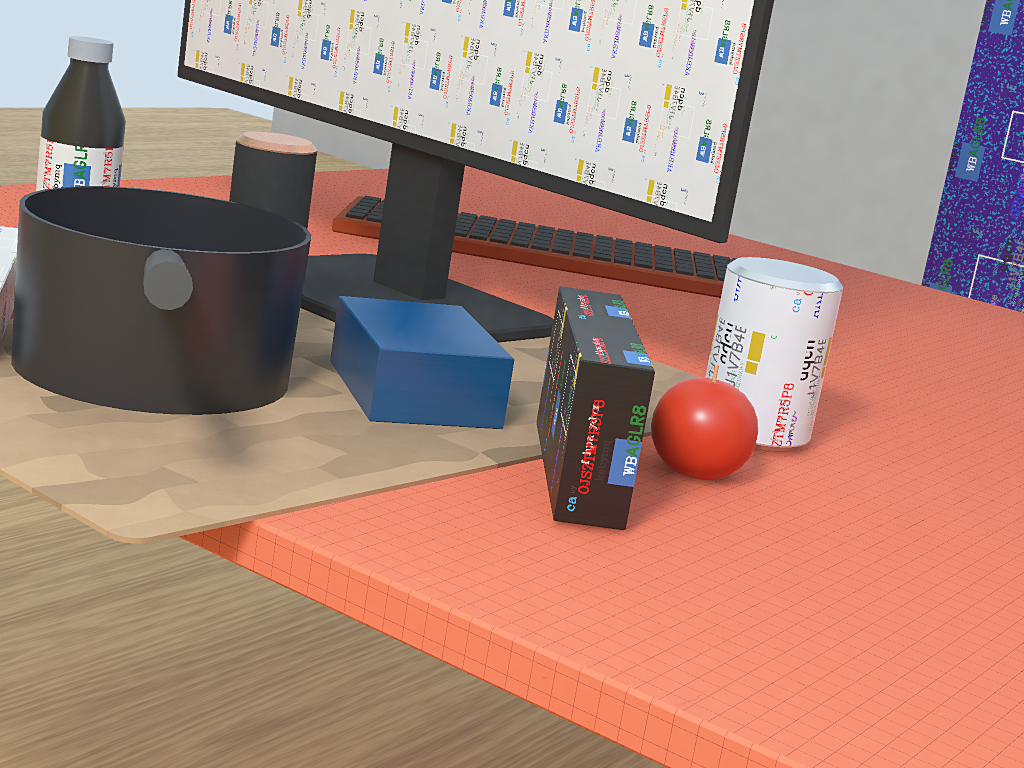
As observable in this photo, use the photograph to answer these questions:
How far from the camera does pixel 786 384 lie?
1.055 m

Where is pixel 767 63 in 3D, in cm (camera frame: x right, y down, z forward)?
(76.8, -96.3, 508.1)

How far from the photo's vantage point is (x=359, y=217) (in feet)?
5.040

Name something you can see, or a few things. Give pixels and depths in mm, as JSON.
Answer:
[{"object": "keyboard", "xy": [561, 250], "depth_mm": 1530}, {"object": "box", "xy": [420, 363], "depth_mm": 995}]

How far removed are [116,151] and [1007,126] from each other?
0.989 meters

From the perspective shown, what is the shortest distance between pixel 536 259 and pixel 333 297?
0.329m

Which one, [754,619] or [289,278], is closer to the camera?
[754,619]

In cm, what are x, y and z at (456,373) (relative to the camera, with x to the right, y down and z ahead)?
(-3.3, -0.6, 100.3)

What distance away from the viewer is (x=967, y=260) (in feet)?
5.911

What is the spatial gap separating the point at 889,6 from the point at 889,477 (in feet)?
13.024

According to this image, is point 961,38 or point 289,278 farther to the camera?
point 961,38

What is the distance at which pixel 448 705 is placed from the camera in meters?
2.211

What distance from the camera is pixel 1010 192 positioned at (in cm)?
176.5

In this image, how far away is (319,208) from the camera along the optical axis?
5.354ft

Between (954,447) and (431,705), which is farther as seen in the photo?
(431,705)

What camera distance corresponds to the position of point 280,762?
2.001 metres

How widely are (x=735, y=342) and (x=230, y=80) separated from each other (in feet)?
1.793

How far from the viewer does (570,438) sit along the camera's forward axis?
0.870 metres
